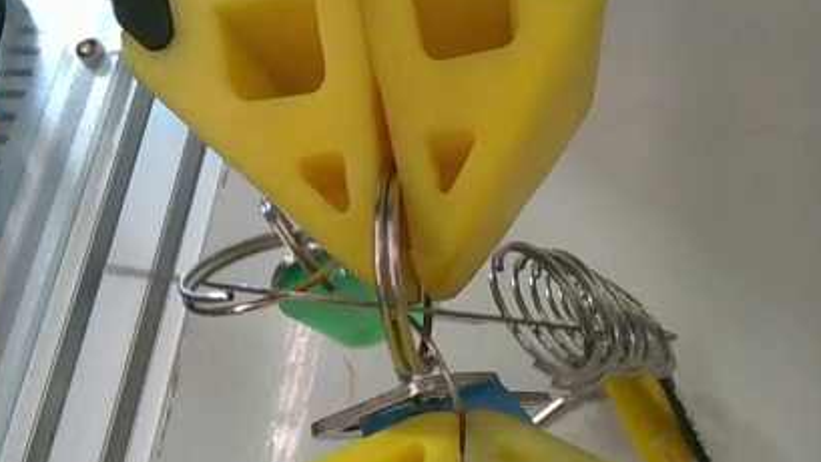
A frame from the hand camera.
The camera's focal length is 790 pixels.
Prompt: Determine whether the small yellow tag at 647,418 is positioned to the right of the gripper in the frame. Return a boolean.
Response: true

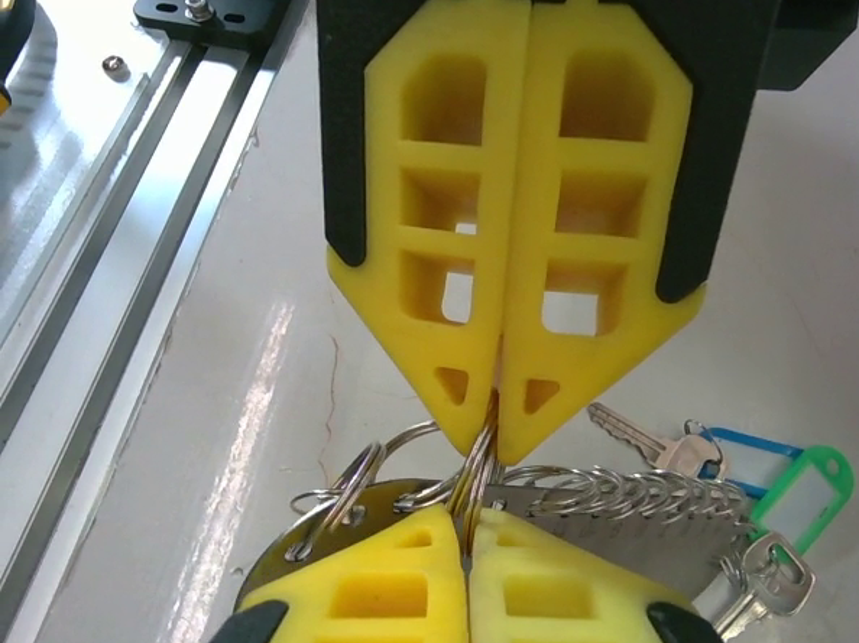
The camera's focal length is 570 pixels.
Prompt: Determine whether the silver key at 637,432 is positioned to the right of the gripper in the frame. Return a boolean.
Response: true

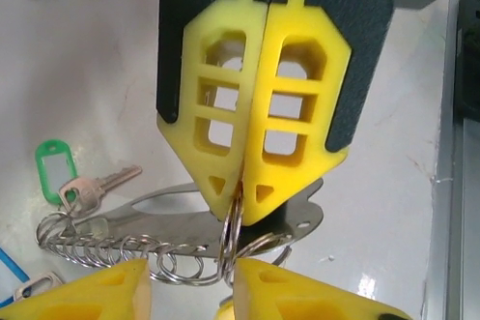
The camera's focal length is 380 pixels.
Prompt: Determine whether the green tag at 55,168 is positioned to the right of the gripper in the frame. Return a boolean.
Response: false

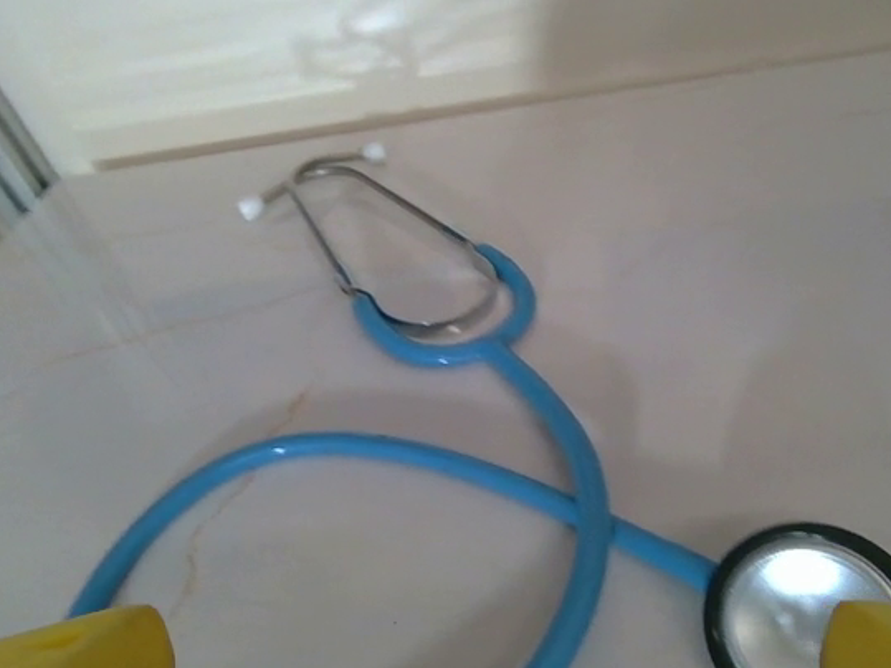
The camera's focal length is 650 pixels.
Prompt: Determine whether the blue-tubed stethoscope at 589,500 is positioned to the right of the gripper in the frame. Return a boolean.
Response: true

